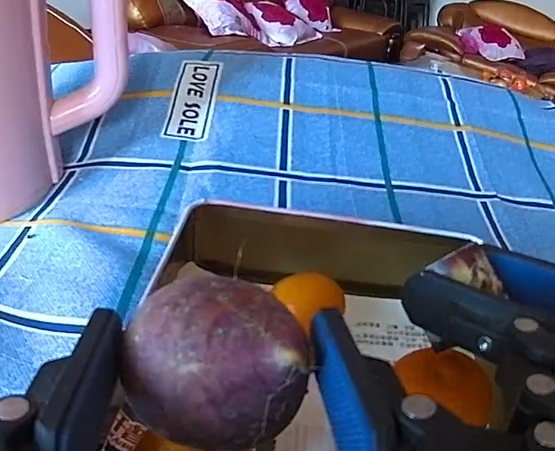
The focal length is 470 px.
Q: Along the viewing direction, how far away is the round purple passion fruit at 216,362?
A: Roughly 94 millimetres.
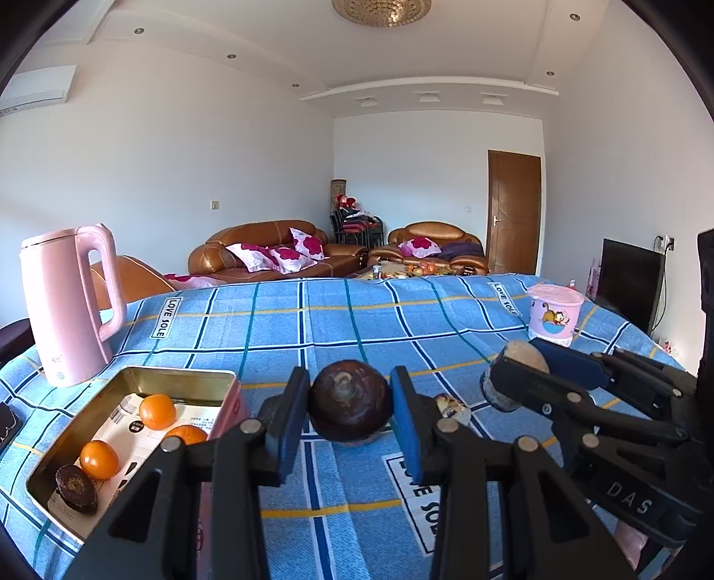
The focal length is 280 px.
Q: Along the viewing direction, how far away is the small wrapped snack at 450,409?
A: Roughly 205 millimetres.
